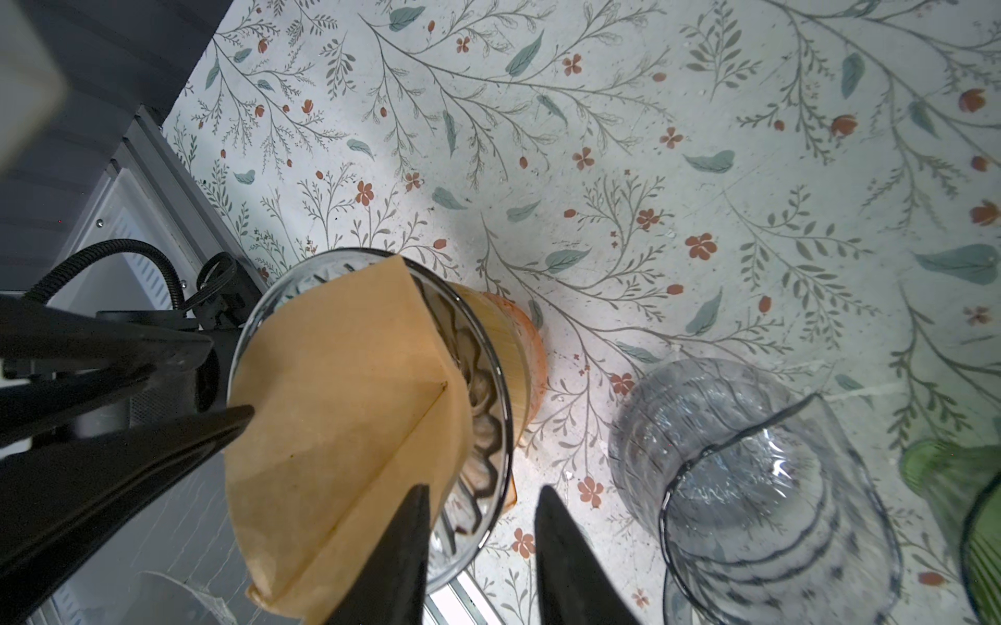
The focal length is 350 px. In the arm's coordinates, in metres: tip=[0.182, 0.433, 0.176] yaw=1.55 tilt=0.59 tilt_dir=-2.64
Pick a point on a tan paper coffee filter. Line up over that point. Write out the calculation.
Tan paper coffee filter: pixel (314, 504)
Going straight down, the gripper lands at: (491, 485)
Gap right in the picture ≈ -0.057 m
Gap up in the picture ≈ -0.009 m
Picture right, in the arm's axes = (cos(yaw), sin(yaw)) = (cos(1.55), sin(1.55)) = (0.021, 1.000)
Picture up, in the arm's axes = (-sin(yaw), cos(yaw)) = (-1.000, 0.021)
Move = gap right * picture right + gap up * picture up = -0.057 * (0.021, 1.000) + (-0.009) * (-1.000, 0.021) = (0.008, -0.057) m
Target = tip + move = (0.182, 0.433) + (0.008, -0.057) = (0.190, 0.376) m
Distance to move = sqrt(0.008^2 + (-0.057)^2) = 0.058 m
Lined up before moving (within 0.02 m)? 0.058 >= 0.02, so no
